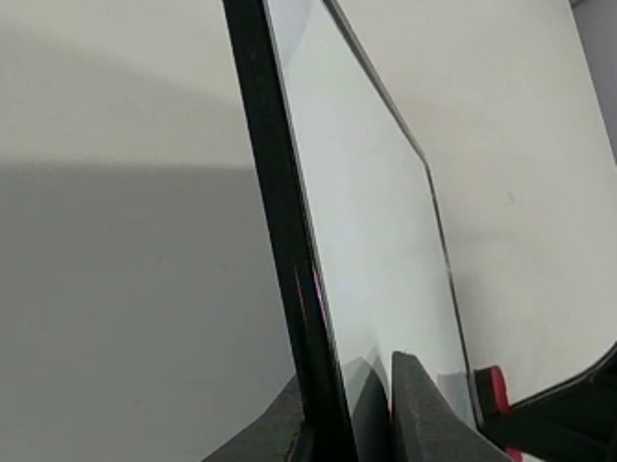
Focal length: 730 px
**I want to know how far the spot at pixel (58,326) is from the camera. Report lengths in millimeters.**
327 mm

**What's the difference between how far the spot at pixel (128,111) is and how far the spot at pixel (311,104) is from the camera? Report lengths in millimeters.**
267 mm

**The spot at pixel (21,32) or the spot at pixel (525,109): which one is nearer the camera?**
The spot at pixel (21,32)

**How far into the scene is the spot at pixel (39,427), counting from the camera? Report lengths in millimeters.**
306 mm

